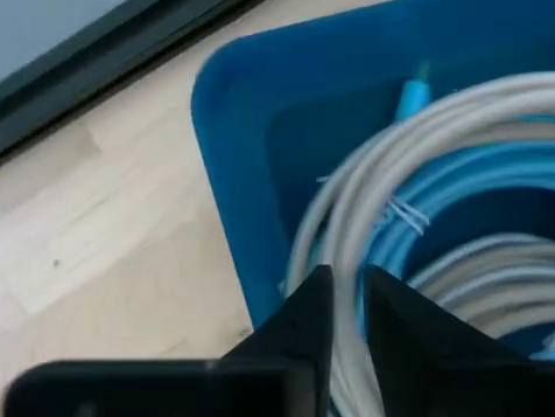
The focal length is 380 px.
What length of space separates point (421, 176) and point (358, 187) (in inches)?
1.09

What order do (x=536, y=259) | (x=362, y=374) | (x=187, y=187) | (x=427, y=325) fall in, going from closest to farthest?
(x=427, y=325) → (x=362, y=374) → (x=536, y=259) → (x=187, y=187)

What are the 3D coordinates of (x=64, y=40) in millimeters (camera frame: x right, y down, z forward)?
(-86, -68, 160)

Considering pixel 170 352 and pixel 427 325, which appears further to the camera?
pixel 170 352

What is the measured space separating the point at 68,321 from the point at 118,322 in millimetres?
24

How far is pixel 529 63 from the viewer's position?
15.3 centimetres

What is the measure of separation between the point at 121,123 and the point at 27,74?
1.49 inches

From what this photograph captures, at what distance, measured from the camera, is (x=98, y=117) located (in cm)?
17.6

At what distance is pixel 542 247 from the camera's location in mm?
140

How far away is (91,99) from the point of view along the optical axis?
0.569ft

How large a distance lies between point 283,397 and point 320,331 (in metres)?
0.032

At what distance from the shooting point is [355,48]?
14.7cm

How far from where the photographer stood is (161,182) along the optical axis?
177mm

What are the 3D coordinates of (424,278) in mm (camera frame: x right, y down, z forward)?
(60, 28, 148)

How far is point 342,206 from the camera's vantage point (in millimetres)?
119

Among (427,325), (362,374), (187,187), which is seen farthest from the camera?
(187,187)

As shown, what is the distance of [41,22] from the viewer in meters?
0.163

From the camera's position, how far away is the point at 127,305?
0.185 meters

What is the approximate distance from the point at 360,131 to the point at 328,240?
0.212ft

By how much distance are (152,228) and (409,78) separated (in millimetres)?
133

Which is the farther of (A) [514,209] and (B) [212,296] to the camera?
(B) [212,296]

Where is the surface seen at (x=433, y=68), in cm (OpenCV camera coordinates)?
(6.7, -6.0, 15.7)

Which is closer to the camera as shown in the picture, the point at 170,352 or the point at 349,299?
the point at 349,299
